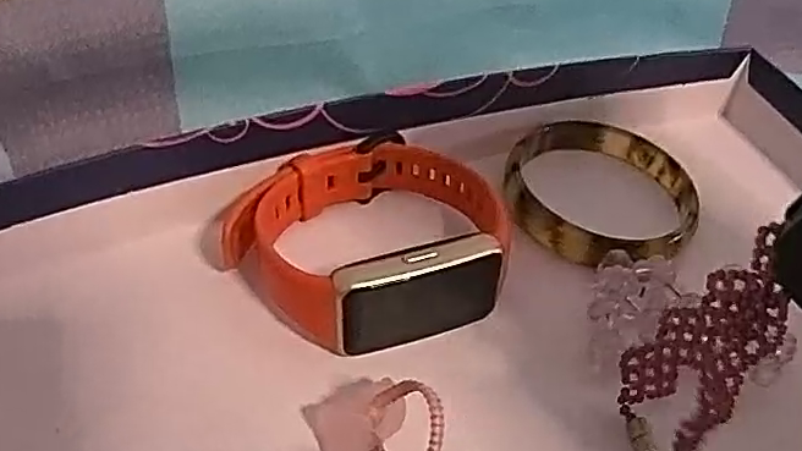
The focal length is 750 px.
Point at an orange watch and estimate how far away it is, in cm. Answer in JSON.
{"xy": [401, 297], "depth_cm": 17.3}
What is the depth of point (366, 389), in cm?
17.1
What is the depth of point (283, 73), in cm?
26.0
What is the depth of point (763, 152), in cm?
25.8
